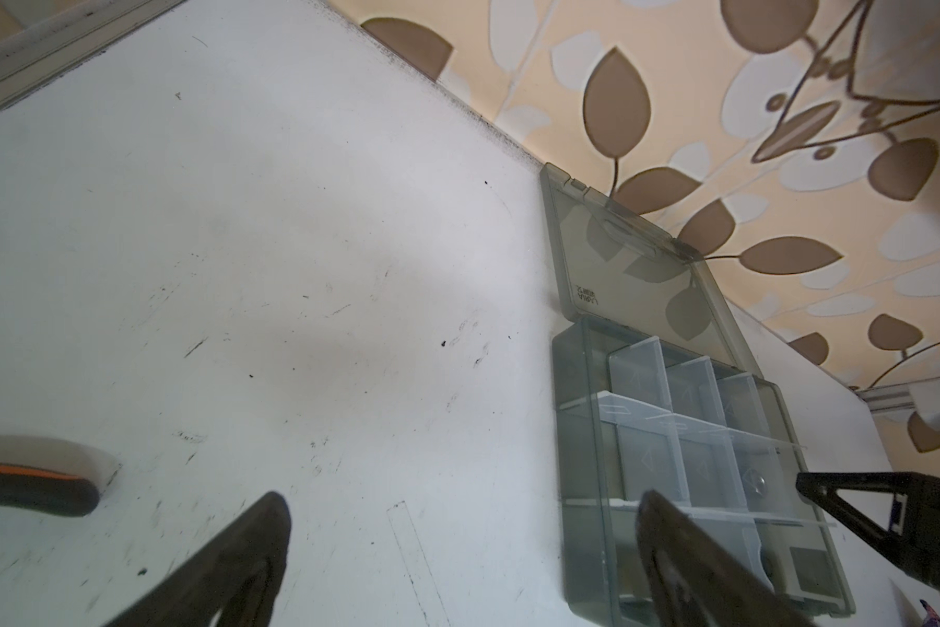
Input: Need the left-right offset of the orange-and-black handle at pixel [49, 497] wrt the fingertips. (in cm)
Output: For the orange-and-black handle at pixel [49, 497]: 16.6 cm to the left.
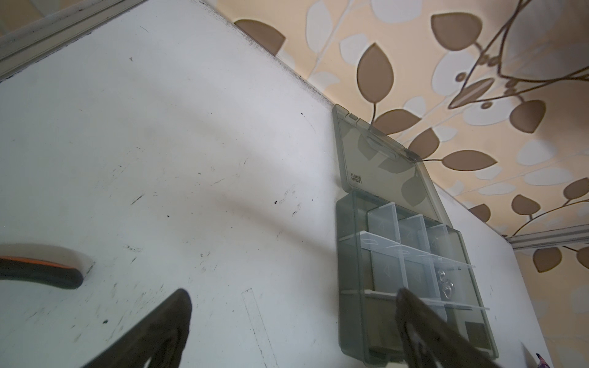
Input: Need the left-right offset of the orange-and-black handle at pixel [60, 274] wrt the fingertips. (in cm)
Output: For the orange-and-black handle at pixel [60, 274]: 17.2 cm to the left.
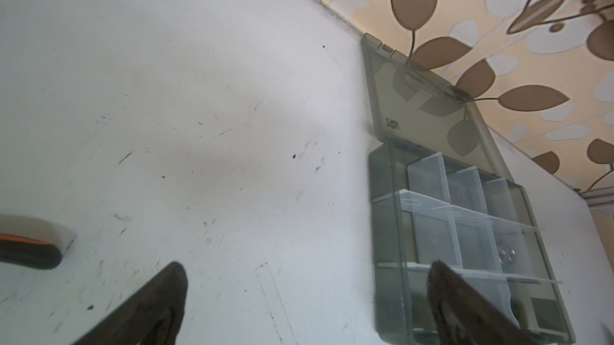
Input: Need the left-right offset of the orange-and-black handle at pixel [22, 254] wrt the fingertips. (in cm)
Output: For the orange-and-black handle at pixel [22, 254]: 16.8 cm to the left.
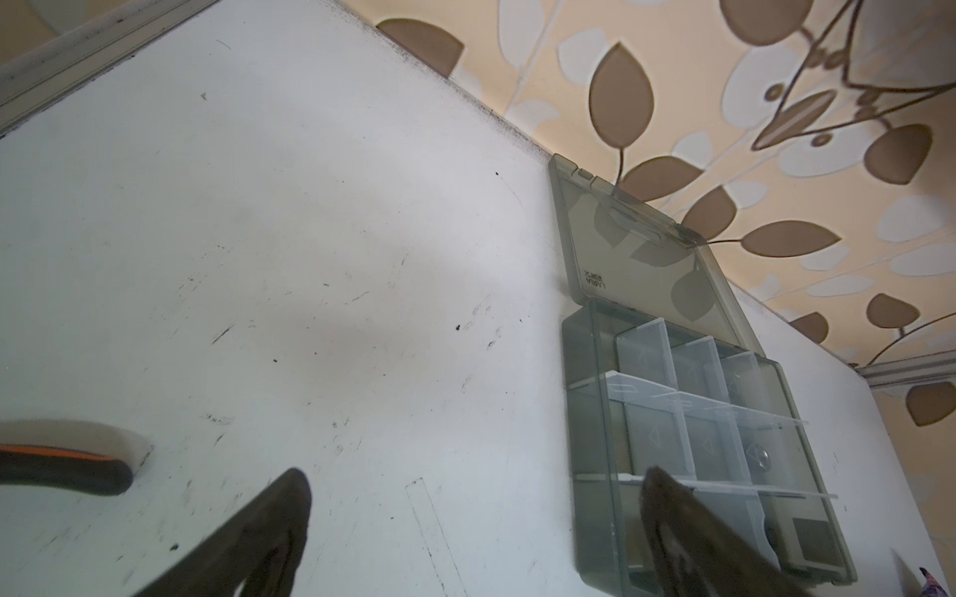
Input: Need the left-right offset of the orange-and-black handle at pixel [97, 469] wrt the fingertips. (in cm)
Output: For the orange-and-black handle at pixel [97, 469]: 16.4 cm to the left.
